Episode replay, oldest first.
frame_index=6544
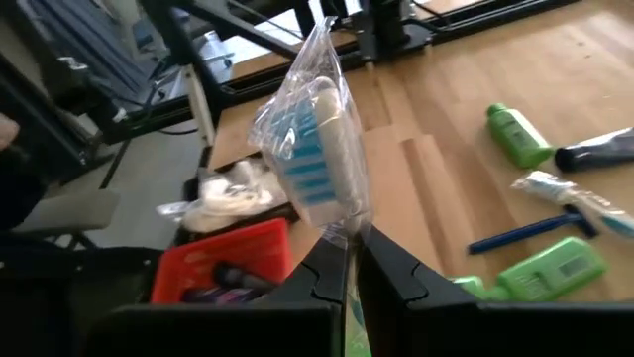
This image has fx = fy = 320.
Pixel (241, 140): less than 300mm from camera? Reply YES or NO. NO
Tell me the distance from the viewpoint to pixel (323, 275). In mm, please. 67mm
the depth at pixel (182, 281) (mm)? 370mm
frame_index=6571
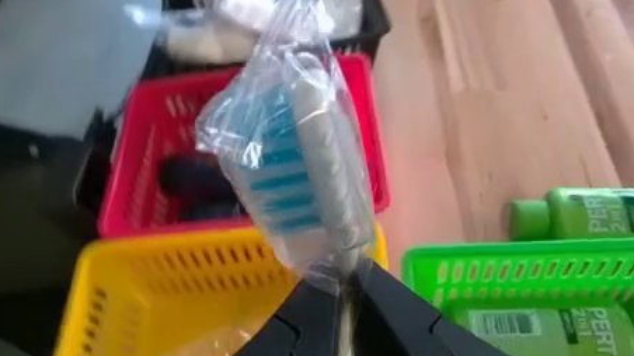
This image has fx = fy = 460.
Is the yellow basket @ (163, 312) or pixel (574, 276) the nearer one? pixel (574, 276)
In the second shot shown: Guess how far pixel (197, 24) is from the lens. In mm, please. 284mm
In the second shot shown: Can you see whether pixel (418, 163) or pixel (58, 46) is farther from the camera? pixel (58, 46)
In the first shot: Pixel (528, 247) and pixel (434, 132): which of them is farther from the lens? pixel (434, 132)
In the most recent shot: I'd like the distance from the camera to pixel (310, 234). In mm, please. 91mm
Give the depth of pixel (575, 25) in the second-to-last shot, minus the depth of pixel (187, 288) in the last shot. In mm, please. 238mm
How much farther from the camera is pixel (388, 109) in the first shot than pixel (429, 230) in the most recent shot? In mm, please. 232mm
